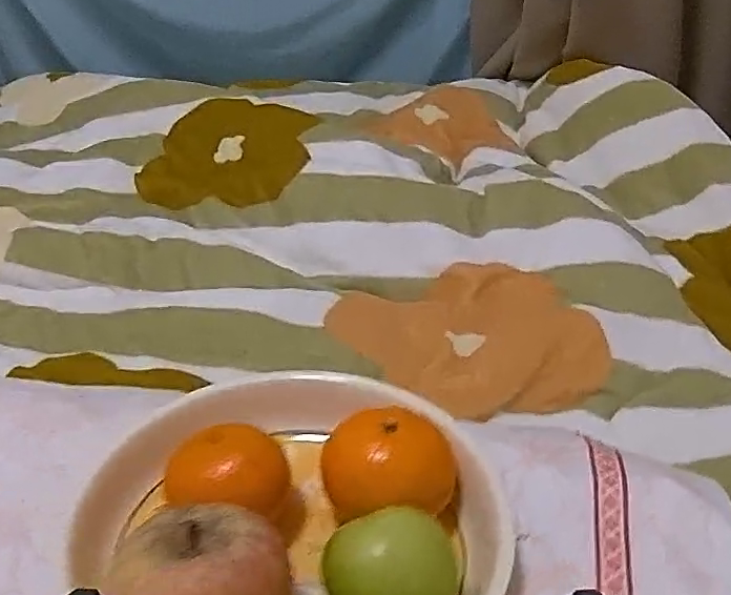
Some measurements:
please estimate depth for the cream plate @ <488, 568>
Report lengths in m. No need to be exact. Maybe 0.31 m.
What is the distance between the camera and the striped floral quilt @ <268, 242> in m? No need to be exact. About 0.91 m from the camera.
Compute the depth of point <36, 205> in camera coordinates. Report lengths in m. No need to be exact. About 1.02 m from the camera.
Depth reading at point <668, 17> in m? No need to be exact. Looks like 1.19 m.
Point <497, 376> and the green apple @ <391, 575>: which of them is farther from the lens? Looks like point <497, 376>.
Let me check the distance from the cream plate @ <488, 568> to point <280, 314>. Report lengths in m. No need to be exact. I'd say 0.51 m.
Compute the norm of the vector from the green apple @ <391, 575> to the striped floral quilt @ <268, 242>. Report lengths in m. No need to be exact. My estimate is 0.66 m.
